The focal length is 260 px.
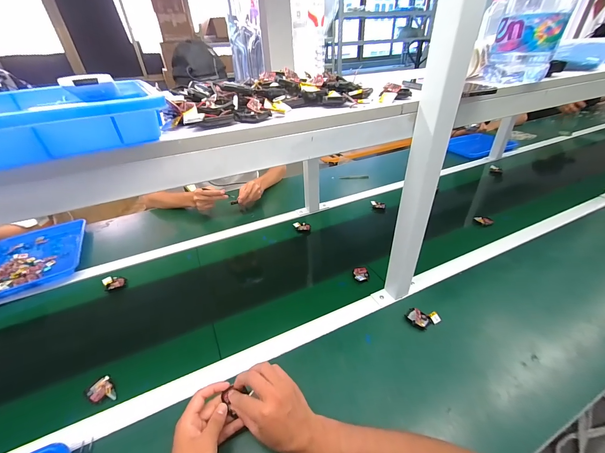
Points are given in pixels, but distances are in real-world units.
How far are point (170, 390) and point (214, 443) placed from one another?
182mm

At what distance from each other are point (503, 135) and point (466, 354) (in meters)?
1.017

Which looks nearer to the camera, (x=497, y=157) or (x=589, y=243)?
(x=589, y=243)

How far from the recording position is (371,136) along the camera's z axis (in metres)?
0.397

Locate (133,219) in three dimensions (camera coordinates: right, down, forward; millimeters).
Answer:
(-611, -26, 954)

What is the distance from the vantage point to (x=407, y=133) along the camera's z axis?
422 millimetres

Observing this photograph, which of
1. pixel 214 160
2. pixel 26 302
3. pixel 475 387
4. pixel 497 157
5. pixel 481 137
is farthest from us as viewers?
pixel 481 137

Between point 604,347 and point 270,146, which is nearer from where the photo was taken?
point 270,146

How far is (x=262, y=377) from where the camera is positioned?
380 millimetres

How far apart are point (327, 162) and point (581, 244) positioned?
2.122m

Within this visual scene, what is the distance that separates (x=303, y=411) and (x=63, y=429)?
16.11 inches

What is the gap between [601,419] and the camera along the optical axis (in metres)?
0.893

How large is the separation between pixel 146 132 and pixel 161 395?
18.24 inches

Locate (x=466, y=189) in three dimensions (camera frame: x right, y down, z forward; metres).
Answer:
(0.931, -0.212, 1.493)

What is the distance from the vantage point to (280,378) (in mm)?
392

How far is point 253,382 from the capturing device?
37.3cm

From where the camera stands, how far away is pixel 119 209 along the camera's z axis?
82.88 inches

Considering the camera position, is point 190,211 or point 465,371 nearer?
point 465,371

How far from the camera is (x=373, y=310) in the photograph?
0.573 meters

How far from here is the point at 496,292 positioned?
611mm

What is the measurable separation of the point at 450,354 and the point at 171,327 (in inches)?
26.09

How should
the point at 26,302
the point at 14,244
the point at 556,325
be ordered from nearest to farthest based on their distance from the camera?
the point at 556,325 < the point at 26,302 < the point at 14,244

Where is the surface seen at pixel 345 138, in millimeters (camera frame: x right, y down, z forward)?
(62, -127, 381)
